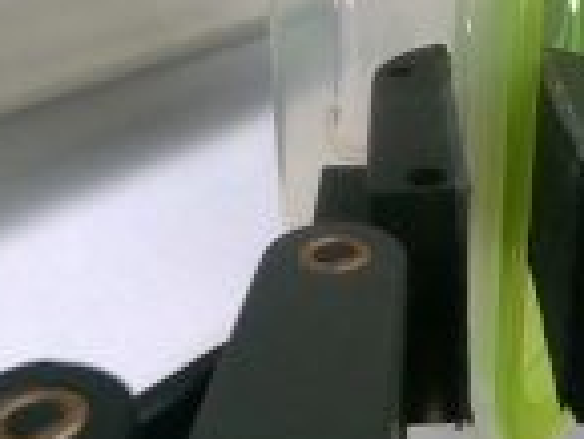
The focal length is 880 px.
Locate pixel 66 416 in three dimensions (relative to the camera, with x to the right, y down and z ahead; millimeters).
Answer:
(-15, 13, 64)

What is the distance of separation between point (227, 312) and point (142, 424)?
0.28 metres

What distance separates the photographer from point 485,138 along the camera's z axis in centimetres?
10.6

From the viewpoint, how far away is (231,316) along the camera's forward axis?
0.35 meters

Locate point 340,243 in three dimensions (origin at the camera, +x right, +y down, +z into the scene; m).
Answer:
(0.004, 0.002, 0.077)

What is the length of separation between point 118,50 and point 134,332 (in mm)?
116

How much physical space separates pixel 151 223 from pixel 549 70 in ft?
0.85

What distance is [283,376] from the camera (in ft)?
0.20

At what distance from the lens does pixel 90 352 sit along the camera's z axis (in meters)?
0.31

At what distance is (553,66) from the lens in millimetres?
105

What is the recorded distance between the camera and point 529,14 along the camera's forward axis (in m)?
0.10

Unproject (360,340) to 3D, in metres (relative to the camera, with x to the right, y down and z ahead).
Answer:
(0.005, 0.009, 0.065)

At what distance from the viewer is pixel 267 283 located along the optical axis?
7.3 centimetres

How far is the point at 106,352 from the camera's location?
316 mm

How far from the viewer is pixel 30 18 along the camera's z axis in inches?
13.65
